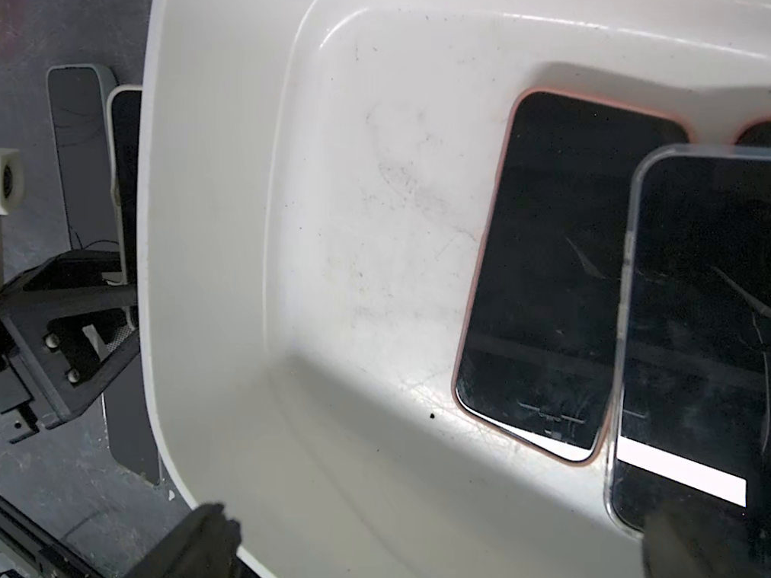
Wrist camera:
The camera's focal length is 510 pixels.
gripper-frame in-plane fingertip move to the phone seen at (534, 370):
1.6 in right, 2.6 in down
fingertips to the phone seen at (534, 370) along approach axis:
4.7 in
